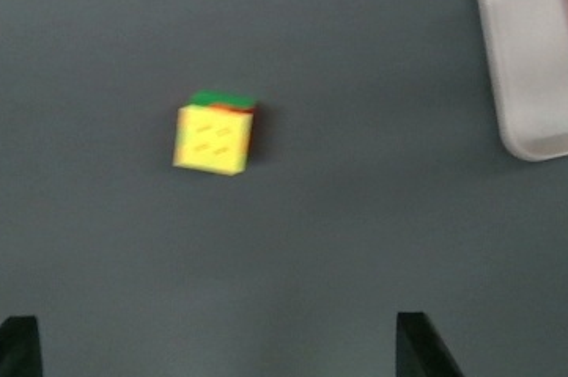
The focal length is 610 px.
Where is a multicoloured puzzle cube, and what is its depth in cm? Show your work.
Location: (216, 120)
Edges: (207, 170), (219, 92)
Apparent span = √((219 - 207)² + (170 - 92)²) = 79 px
Actual span ≈ 6.9 cm
Depth = focal length · actual span / apparent span = 610 · 6.9 / 79 = 53.3 cm
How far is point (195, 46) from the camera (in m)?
0.526
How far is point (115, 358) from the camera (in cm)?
61.5
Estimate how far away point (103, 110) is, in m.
0.540
